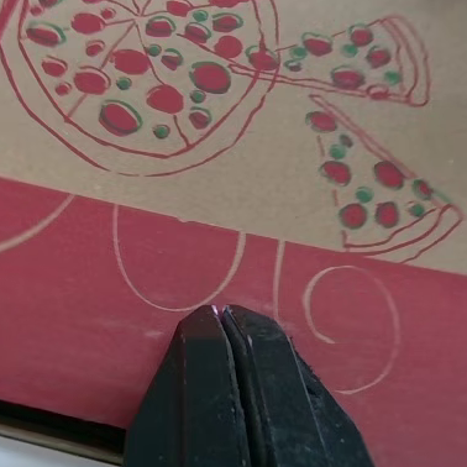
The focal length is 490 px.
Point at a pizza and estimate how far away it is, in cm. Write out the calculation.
Pixel: (376, 59)
Endpoints: (294, 43), (427, 64)
Size in pixels = √((427 − 294)² + (64 − 43)²) = 135 px
Physical size ≈ 3.6 cm
Distance = focal length × physical size / size in pixels = 490 × 3.6 / 135 = 13.1 cm
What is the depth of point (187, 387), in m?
0.07
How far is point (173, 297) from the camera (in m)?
0.10
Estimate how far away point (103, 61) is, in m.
0.13
